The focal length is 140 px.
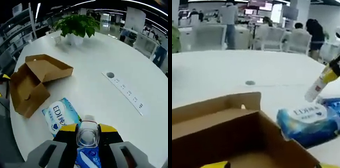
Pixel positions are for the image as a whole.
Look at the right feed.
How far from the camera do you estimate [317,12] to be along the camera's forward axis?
231.28 inches

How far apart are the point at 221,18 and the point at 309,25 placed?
2.218 metres

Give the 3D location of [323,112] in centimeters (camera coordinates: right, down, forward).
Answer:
(16.9, 6.9, 32.1)

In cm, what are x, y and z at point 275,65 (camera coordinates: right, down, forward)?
(11.4, -10.9, 82.6)

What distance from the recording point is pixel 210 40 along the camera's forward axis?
1.750 meters

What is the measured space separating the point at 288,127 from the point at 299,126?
0.028m

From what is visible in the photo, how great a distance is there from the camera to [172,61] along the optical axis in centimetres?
76.7

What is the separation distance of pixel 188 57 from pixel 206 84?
45.2 centimetres

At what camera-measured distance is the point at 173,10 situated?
3890mm

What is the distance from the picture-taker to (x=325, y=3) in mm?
5375

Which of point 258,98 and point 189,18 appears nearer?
point 258,98

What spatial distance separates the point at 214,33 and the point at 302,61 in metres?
1.240

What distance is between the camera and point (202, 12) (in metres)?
5.107

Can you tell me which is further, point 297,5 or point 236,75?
point 297,5

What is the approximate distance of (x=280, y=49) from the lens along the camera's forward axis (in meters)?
3.014

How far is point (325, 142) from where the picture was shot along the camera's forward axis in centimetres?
31.4
